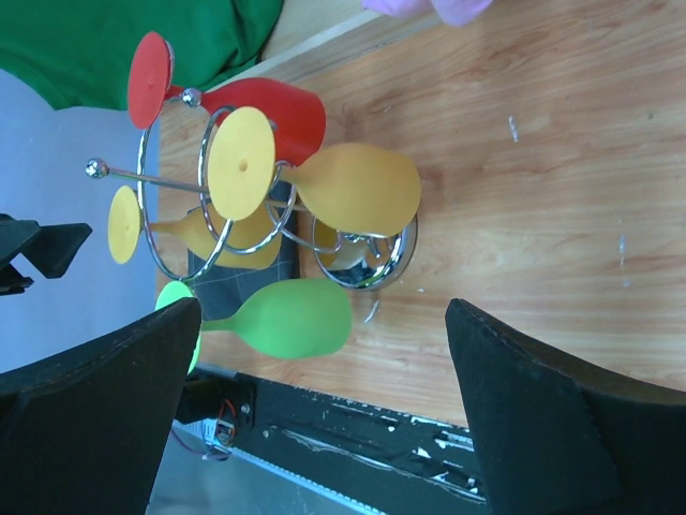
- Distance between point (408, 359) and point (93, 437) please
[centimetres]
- ~40.5 centimeters
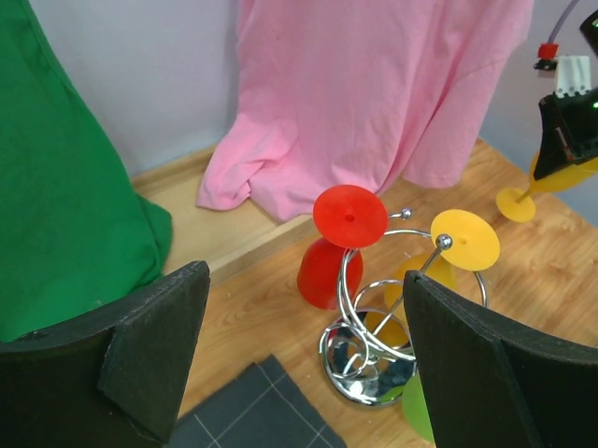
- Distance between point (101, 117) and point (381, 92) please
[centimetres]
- ~45.1 centimeters
